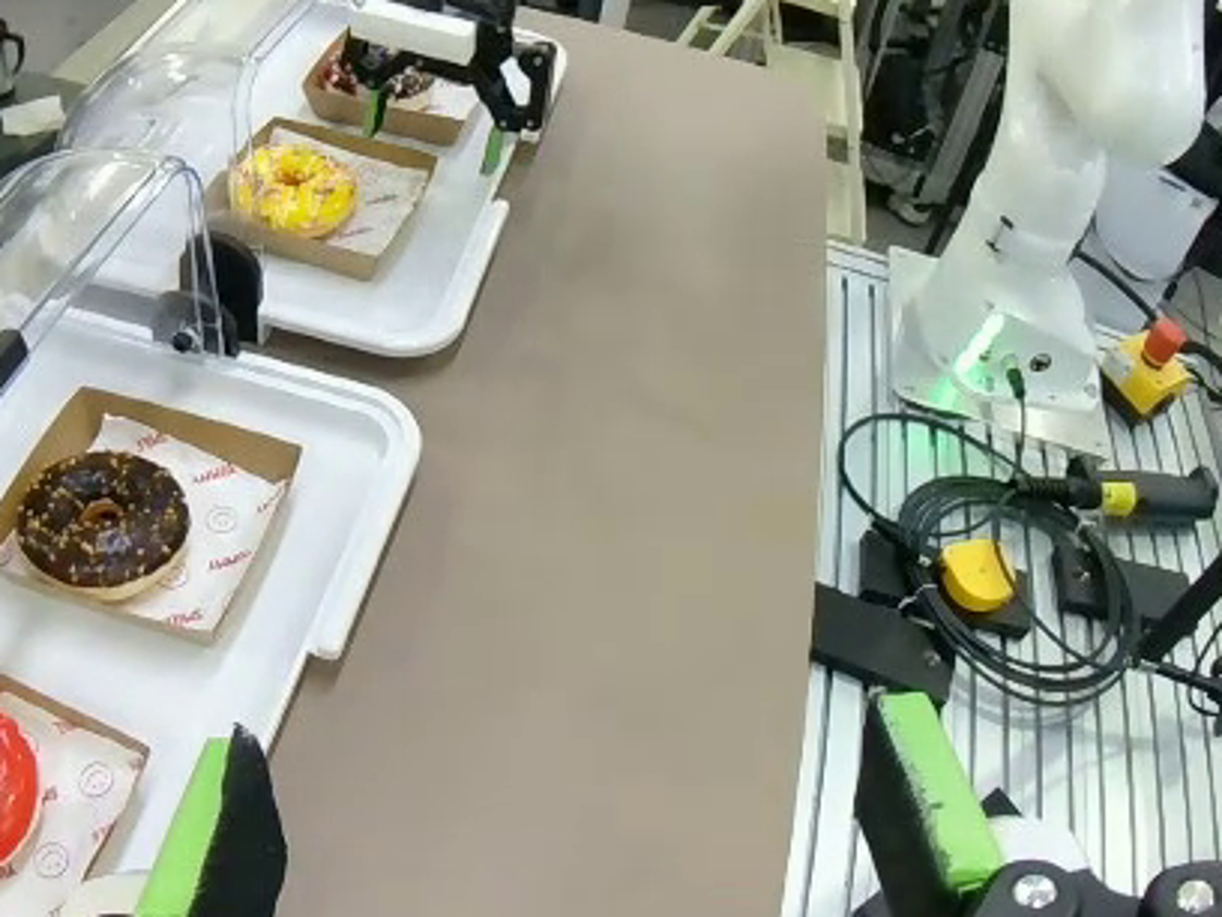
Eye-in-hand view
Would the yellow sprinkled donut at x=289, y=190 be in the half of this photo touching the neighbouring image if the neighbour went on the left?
Yes.
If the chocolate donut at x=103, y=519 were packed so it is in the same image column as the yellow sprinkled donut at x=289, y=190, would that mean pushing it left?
No.
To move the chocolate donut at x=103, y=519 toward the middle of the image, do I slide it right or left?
Right.
